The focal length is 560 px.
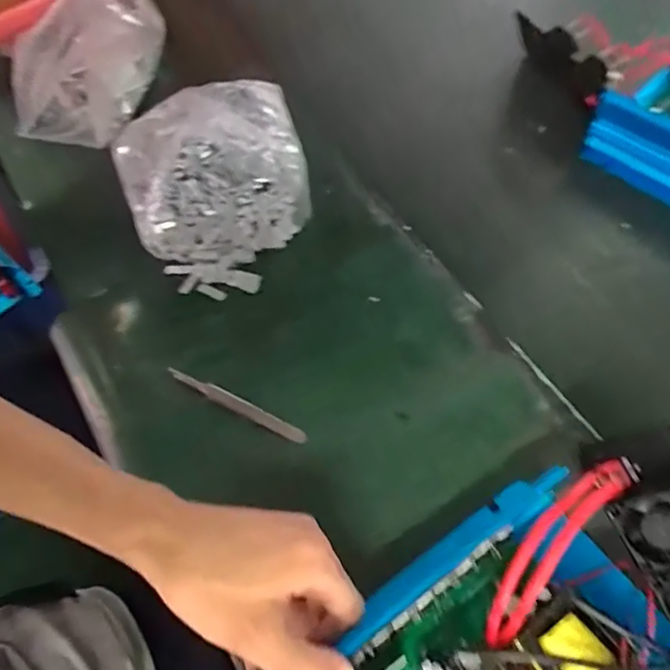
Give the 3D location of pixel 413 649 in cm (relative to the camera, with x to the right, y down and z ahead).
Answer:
(4.5, 17.9, 30.4)

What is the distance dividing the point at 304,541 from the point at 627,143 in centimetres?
45.4

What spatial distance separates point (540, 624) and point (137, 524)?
0.217 meters

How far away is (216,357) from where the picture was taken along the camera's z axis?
44.3cm

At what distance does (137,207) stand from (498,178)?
337 mm

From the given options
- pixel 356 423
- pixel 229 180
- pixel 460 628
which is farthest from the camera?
pixel 229 180

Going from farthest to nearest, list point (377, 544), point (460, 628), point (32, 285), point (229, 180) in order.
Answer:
1. point (32, 285)
2. point (229, 180)
3. point (377, 544)
4. point (460, 628)

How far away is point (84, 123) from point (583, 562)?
0.560m

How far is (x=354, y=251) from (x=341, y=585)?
287mm

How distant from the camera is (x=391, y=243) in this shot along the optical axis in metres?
0.488

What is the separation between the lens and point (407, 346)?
1.451 ft

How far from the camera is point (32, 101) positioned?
0.543 m

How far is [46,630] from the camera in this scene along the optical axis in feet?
1.395

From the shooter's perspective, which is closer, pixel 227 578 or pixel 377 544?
pixel 227 578

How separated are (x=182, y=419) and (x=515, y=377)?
0.834ft

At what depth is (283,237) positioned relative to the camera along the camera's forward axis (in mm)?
508

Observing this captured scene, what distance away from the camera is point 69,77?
1.919ft

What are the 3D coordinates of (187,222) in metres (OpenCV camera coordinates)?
(-0.132, -0.098, 0.514)

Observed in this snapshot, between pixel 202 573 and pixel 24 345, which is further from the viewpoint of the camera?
pixel 24 345

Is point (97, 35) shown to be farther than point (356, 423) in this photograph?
Yes

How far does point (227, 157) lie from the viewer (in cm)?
52.9

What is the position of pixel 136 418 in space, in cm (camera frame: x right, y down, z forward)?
(-15.5, 6.6, 43.4)

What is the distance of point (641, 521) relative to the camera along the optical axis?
11.16 inches
